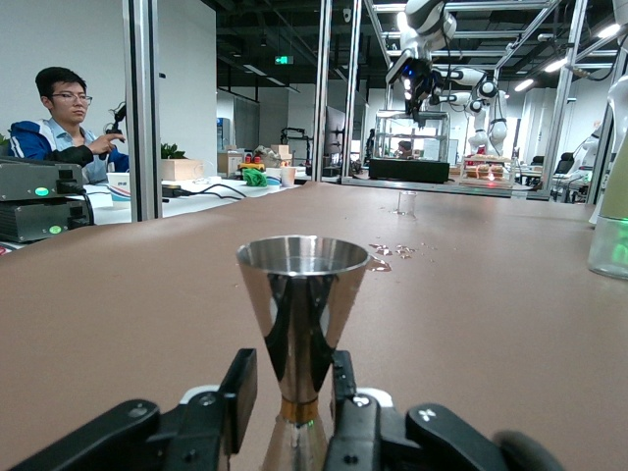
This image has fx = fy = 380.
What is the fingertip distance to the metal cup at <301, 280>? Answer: 0.069 meters
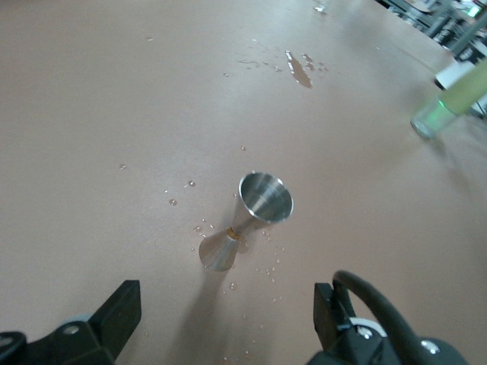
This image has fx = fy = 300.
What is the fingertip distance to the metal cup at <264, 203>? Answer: 0.106 meters
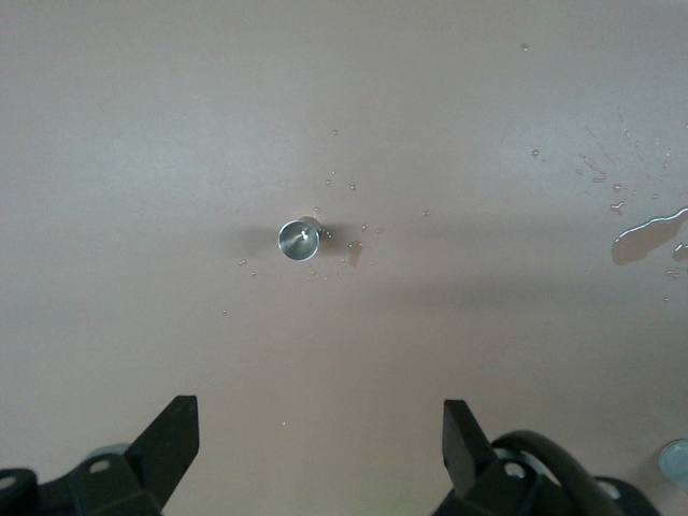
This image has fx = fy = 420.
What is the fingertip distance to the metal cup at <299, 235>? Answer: 0.371 meters
